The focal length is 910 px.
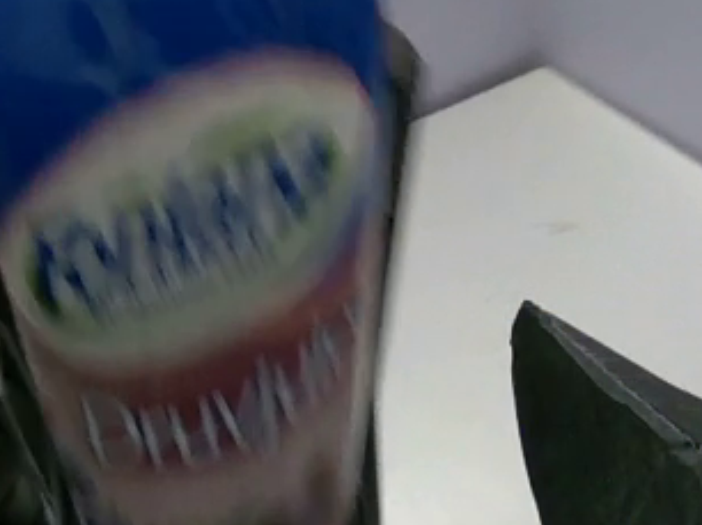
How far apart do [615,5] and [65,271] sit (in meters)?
0.94

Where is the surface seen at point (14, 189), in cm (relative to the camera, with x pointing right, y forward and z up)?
(-5.1, 13.3, 1.1)

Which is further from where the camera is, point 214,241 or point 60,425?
point 60,425

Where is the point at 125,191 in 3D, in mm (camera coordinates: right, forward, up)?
(-34, 133, 11)

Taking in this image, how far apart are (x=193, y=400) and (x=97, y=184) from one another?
0.04 meters

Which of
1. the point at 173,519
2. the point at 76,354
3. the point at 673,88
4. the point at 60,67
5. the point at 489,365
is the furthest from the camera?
the point at 673,88

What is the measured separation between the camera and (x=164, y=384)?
152 mm

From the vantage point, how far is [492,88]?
1.12m

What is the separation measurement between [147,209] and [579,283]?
75.9 centimetres

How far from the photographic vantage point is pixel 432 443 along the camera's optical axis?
74.4cm

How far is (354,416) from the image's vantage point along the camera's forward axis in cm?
17.8

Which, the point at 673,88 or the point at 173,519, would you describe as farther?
the point at 673,88

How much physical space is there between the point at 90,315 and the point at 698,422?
0.300 feet

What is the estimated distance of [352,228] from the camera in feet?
0.48

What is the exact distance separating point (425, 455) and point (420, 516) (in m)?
0.06

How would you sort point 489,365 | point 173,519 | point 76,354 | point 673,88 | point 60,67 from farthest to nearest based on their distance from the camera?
1. point 673,88
2. point 489,365
3. point 173,519
4. point 76,354
5. point 60,67

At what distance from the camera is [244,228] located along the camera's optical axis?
0.456 feet

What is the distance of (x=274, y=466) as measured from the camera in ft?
0.56

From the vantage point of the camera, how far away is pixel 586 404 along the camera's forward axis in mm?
116

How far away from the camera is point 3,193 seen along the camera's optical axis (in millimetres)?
133

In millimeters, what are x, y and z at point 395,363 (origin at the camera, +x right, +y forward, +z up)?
(38, 809, -89)

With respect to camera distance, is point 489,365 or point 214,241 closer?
point 214,241

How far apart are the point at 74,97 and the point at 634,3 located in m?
0.93
